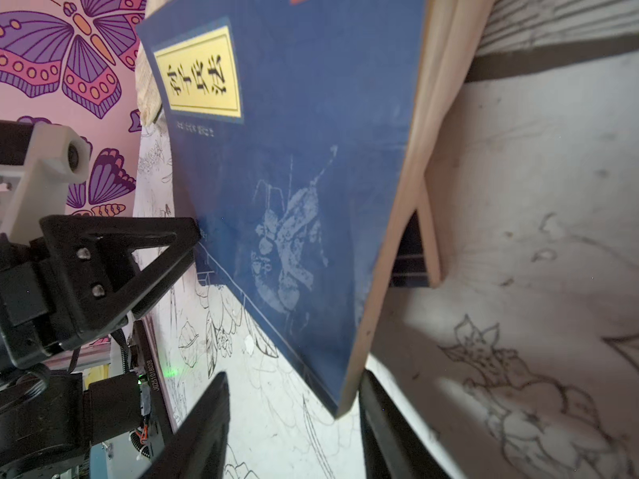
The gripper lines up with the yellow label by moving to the left.
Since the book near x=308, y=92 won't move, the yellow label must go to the right in the image to meet it.
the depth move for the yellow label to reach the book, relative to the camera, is closer
